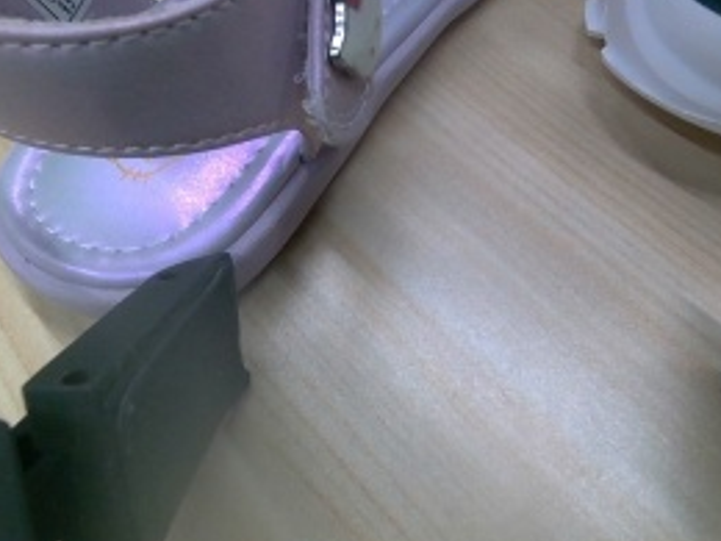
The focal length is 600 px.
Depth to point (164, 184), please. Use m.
0.108 meters
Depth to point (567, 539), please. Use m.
0.088 meters
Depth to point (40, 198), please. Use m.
0.110 meters
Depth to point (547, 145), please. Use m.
0.119 meters
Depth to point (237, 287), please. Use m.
0.108 meters
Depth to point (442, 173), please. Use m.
0.119 meters
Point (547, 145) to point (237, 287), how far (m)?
0.067 meters
